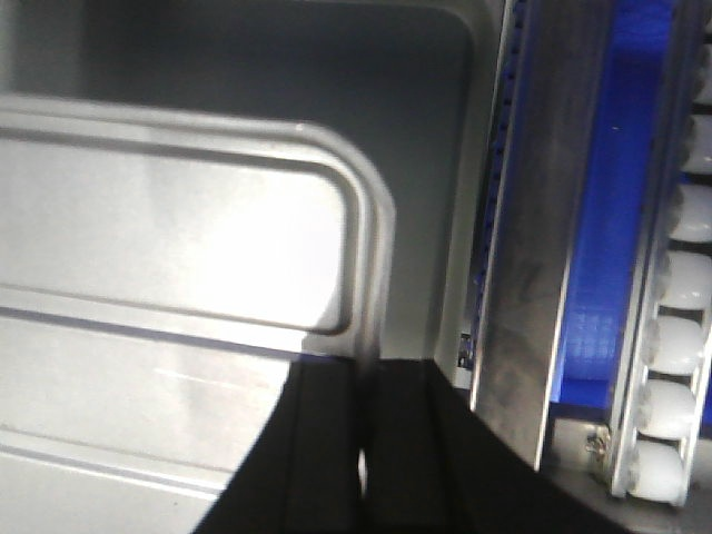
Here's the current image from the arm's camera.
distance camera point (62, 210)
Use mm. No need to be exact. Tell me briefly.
By my estimate, point (62, 210) is 132mm from the camera.
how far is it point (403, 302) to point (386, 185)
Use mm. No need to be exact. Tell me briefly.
The straight-line distance between point (403, 302) and point (386, 185) is 69mm.
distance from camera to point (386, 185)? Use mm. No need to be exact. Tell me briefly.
The depth of point (386, 185) is 281mm.
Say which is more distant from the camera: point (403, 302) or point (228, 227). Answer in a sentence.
Of point (403, 302) and point (228, 227), the more distant from the viewpoint is point (403, 302).
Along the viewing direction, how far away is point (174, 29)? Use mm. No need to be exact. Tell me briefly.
In this image, the depth of point (174, 29) is roughly 328mm.
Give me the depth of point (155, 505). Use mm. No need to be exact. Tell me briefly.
The camera sees point (155, 505) at a depth of 147mm.
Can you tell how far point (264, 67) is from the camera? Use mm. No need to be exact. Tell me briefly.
By my estimate, point (264, 67) is 319mm from the camera.
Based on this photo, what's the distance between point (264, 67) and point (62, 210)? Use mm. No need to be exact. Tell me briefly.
As the crow flies, point (264, 67) to point (62, 210) is 211mm.
